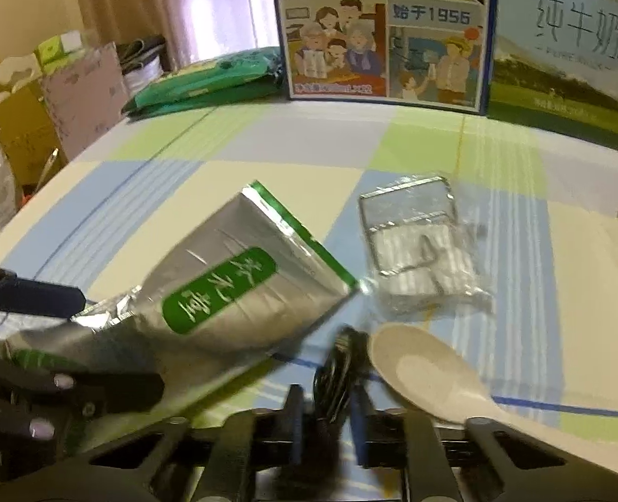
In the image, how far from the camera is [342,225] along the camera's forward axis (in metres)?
0.249

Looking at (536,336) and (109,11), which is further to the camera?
(109,11)

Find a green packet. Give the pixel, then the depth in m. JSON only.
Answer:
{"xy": [209, 81], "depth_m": 0.423}

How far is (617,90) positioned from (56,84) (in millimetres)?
1162

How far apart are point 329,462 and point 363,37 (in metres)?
0.380

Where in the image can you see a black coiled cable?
(340, 369)

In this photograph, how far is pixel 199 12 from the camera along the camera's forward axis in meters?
1.177

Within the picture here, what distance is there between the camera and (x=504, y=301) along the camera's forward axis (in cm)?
19.0

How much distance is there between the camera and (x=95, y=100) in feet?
3.200

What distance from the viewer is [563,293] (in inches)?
7.41

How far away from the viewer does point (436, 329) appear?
181mm

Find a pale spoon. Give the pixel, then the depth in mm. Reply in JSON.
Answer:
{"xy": [422, 374], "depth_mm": 156}

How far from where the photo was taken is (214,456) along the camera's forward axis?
67mm

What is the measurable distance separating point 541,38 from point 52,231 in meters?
0.491

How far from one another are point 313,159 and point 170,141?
172 millimetres

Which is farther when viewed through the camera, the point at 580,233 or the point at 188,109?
the point at 188,109

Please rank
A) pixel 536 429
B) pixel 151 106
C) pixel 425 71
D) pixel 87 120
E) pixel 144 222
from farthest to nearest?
1. pixel 87 120
2. pixel 151 106
3. pixel 425 71
4. pixel 144 222
5. pixel 536 429

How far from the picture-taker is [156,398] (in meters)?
0.145

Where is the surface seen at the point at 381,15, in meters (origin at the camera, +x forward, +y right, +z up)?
(0.331, 0.069, 0.240)

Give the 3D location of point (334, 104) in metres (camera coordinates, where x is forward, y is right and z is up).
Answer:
(0.405, 0.027, 0.163)
